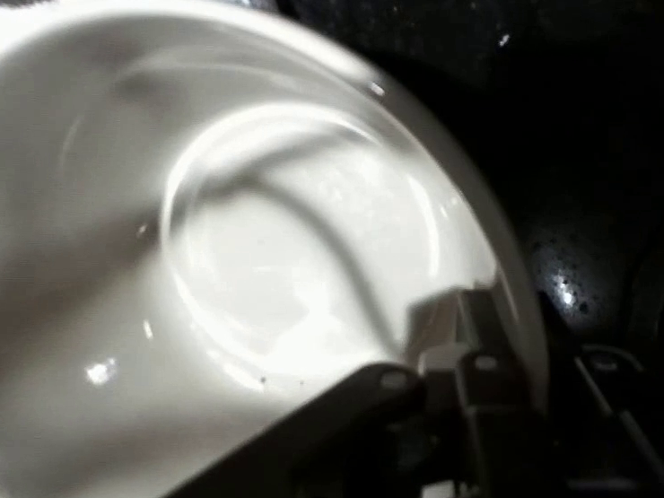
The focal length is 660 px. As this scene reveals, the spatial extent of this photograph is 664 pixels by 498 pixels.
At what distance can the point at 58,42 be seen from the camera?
13.4 cm

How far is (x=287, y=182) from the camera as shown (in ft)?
0.656

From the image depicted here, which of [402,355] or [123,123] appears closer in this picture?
[123,123]

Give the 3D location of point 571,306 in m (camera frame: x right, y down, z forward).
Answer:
(0.092, 0.022, 0.245)

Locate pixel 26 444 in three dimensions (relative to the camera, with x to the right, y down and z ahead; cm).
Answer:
(-8.3, 5.4, 18.6)

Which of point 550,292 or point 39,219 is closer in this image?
point 39,219

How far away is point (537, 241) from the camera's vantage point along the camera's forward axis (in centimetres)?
23.3

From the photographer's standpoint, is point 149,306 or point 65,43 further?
point 149,306

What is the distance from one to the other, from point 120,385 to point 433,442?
123 millimetres

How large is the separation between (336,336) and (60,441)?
0.087 meters

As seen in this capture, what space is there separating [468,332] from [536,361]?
16 mm

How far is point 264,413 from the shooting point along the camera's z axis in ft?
0.739

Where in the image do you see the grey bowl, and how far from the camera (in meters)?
[298, 251], 0.210 meters

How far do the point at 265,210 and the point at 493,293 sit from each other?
8.3 centimetres

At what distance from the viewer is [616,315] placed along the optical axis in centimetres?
24.4

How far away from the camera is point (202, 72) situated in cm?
16.7

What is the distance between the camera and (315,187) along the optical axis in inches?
7.85

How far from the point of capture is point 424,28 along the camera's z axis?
0.656ft
